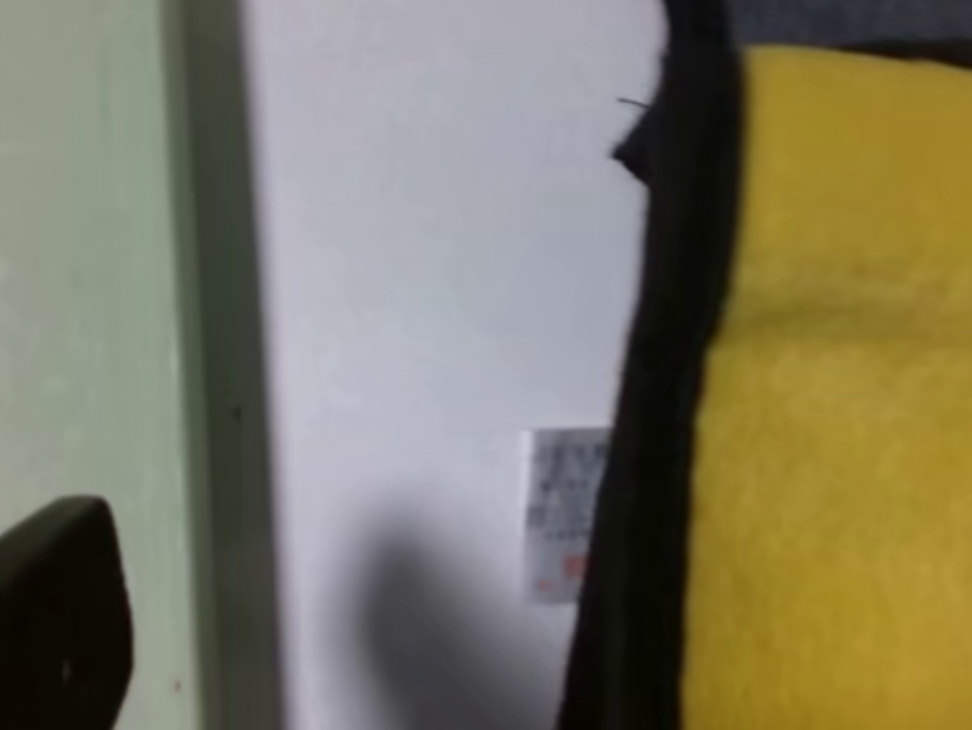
**Question:** Estimate the small white label's real width, not how big it looks in the image. Round it. Say it as you would aloud.
**Answer:** One centimetre.

**Question:** Find the depth of the small white label. Round it. Say it as you would aloud.
**Answer:** Seventeen centimetres.

**Question:** What's the overall length of the small white label? Round it. Say it as you would aloud.
**Answer:** Three centimetres.

**Question:** So how far away from us is the tray in this picture? Round it. Say it as you would aloud.
**Answer:** Nineteen centimetres.

